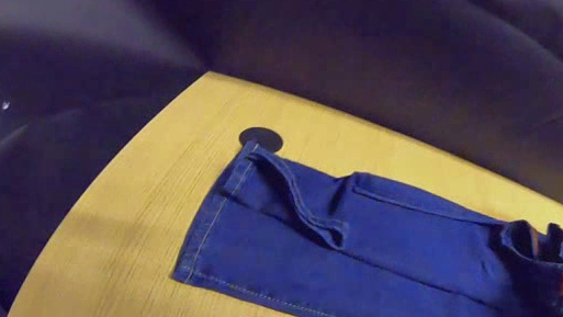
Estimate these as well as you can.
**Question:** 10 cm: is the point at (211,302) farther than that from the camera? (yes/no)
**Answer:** Yes

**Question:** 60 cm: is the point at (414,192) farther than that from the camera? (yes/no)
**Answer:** No

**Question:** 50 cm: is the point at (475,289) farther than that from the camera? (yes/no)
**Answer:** No

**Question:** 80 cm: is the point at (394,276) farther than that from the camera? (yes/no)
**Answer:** No

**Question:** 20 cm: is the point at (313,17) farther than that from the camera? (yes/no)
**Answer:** Yes

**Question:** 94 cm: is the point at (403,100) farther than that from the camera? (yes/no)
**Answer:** No

